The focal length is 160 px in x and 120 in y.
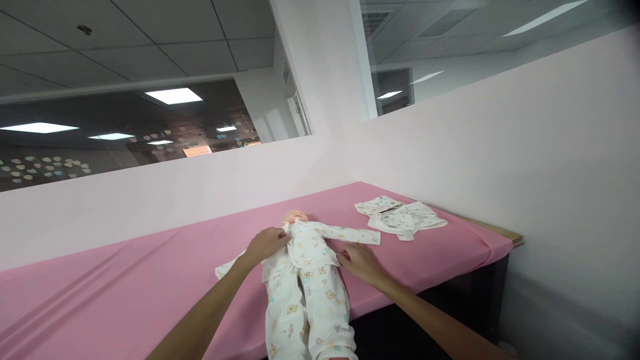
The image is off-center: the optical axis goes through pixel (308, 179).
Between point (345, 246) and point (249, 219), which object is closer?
point (345, 246)

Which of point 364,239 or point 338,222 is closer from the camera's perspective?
point 364,239

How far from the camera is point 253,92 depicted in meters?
2.033

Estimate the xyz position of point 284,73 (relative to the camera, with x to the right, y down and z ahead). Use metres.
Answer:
(-0.257, -1.489, 1.682)

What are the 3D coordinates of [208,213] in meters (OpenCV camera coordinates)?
(-0.679, 0.299, 1.072)

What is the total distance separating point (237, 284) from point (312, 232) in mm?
236

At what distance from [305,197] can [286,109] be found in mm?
1730

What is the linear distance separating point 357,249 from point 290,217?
10.42 inches

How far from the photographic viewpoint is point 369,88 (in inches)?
31.10

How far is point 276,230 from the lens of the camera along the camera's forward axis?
1.337 feet

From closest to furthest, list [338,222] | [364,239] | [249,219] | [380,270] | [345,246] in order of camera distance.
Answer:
[380,270], [345,246], [364,239], [338,222], [249,219]

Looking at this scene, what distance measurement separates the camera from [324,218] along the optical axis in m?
0.694

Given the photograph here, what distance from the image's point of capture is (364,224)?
59.3 cm

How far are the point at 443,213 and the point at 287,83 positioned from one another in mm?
2101

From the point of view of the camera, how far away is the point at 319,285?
319mm

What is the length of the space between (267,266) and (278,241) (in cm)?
8.0

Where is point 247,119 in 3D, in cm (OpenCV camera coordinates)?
(-173.1, -220.5, 442.7)

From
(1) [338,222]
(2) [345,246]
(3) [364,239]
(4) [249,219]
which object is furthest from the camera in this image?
(4) [249,219]

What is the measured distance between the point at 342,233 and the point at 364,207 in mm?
193

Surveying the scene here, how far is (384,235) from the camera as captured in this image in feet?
1.644

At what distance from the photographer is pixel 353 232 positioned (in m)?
0.505

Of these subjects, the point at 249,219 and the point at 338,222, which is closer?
the point at 338,222

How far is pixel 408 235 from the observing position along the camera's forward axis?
1.580 ft
